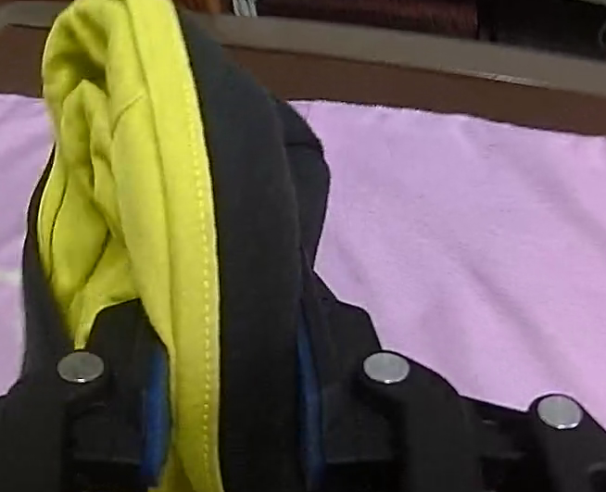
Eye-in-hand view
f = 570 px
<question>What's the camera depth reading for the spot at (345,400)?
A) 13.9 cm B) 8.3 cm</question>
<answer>B</answer>
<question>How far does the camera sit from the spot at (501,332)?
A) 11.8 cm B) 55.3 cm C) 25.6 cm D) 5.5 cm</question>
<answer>C</answer>
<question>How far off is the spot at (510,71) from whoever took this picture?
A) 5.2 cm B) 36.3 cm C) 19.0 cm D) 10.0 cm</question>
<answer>B</answer>
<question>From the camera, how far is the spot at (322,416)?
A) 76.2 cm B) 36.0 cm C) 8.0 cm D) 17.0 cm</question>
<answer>C</answer>
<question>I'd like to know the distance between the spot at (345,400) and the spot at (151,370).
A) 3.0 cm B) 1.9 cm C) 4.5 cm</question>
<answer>A</answer>
